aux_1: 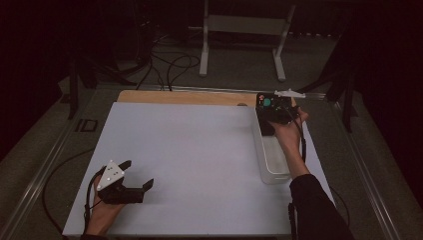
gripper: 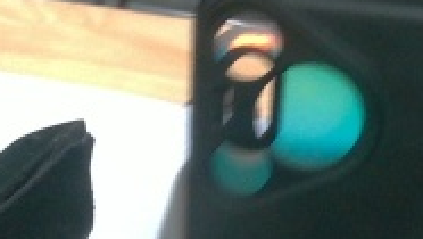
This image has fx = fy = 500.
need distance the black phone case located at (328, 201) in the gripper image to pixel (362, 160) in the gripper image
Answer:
Roughly 15 mm in a straight line.
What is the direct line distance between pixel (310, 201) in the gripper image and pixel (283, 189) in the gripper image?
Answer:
Looks like 8 mm.
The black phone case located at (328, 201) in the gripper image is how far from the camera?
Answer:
Roughly 135 mm from the viewpoint.
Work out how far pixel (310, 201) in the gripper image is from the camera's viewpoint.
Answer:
Approximately 136 mm.
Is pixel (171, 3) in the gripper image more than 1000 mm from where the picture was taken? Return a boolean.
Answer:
true
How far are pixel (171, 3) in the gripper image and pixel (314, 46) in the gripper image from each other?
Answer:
About 1253 mm.
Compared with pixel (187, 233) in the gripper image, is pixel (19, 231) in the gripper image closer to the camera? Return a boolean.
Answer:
true
